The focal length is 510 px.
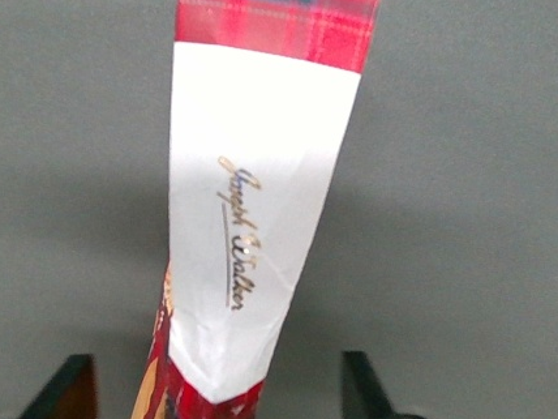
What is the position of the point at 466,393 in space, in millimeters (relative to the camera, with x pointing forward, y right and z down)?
(244, 88, 87)

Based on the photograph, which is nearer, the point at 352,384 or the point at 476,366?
the point at 352,384

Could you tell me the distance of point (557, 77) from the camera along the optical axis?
20.8cm

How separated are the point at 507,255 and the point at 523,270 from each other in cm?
1.1

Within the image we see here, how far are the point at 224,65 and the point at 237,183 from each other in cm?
2.4

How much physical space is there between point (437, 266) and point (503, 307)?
37mm

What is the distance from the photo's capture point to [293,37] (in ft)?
0.325

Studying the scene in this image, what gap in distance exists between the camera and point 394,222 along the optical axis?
0.724ft

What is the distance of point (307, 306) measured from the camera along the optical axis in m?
0.229

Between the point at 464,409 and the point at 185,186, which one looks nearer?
the point at 185,186

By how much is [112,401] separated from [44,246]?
0.081 m

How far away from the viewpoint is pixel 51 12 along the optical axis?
0.191 m

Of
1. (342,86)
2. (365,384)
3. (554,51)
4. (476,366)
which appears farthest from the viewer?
(476,366)

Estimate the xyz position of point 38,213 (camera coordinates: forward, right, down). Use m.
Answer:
(0.211, -0.103, 0.002)

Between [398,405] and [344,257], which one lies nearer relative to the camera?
[344,257]

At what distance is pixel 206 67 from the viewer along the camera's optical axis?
0.101 meters

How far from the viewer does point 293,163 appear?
10.7 cm

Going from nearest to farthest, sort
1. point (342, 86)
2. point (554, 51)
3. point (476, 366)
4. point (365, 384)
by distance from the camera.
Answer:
1. point (342, 86)
2. point (365, 384)
3. point (554, 51)
4. point (476, 366)

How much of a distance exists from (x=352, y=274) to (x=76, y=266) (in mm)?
122

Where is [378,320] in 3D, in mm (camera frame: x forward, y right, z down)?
(232, 45, 50)

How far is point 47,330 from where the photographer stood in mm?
226

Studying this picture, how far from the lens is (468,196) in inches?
8.62
